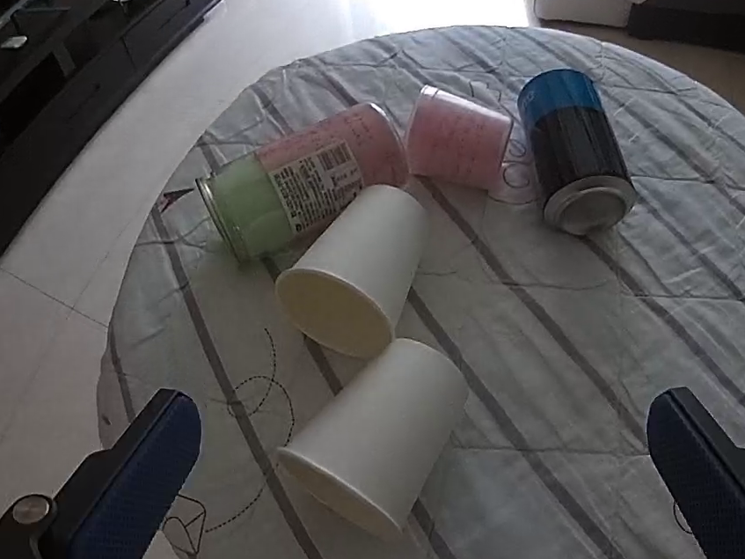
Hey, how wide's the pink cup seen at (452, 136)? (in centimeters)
7 cm
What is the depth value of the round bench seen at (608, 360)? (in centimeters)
31 cm
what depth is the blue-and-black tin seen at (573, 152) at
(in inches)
13 in
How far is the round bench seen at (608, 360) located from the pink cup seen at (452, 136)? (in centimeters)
18 cm
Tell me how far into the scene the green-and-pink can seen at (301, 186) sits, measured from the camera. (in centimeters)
33 cm
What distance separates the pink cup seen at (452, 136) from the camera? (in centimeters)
36 cm
